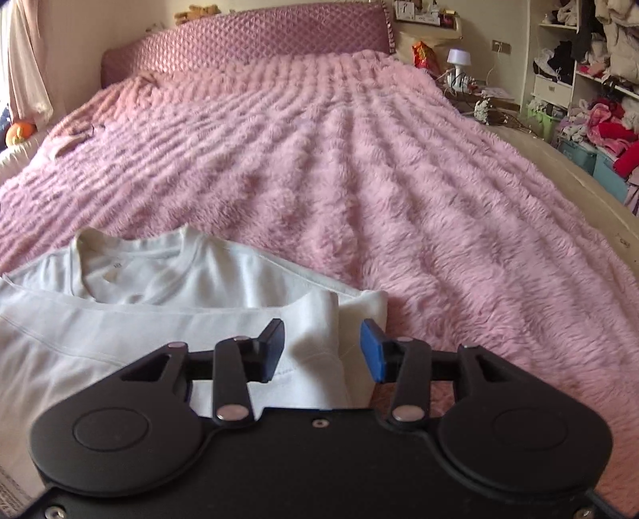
(1) What distance separates the headboard @ (248, 40) from the camera? I need it in metres.
Solution: about 1.382 meters
(2) Say which is more distant from the camera: the small neck label @ (114, 273) or the point at (105, 66).
Solution: the point at (105, 66)
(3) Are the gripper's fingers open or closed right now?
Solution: Open
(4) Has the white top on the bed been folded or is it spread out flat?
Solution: Partly folded
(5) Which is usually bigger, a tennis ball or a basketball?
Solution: A basketball
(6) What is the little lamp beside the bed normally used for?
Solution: It is used to light up the area near the bed.
